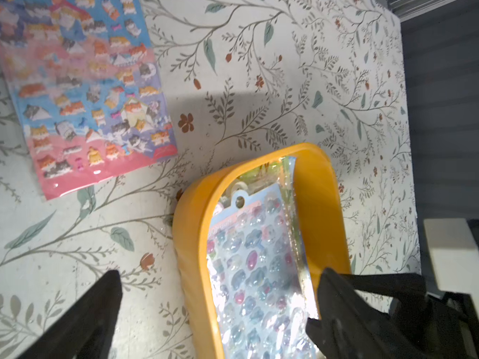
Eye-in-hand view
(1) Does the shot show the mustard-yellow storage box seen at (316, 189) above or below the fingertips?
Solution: above
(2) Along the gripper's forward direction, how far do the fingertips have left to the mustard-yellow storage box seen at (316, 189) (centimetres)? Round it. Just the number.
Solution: 13
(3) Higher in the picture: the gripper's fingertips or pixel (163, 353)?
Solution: the gripper's fingertips
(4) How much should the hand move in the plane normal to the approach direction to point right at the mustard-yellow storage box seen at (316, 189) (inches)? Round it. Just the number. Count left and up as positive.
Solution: -4, -2
